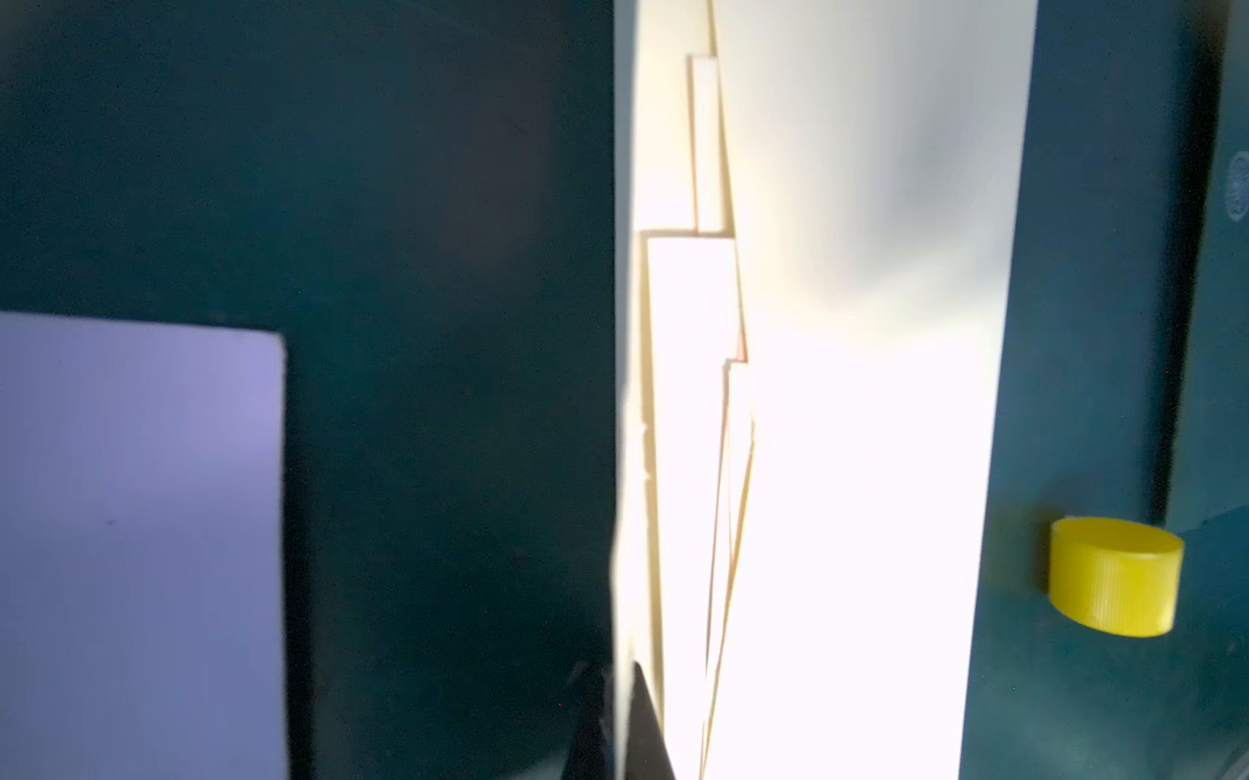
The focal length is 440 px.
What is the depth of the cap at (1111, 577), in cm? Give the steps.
Physical size ≈ 3.3 cm
Opposite edges: (1104, 632), (1119, 519)
Apparent size = sqrt((1119 - 1104)^2 + (632 - 519)^2) = 114 px
Depth = focal length * physical size / apparent size = 440 * 3.3 / 114 = 12.7 cm
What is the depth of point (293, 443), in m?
0.075
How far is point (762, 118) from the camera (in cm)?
9.1
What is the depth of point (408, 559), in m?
0.083
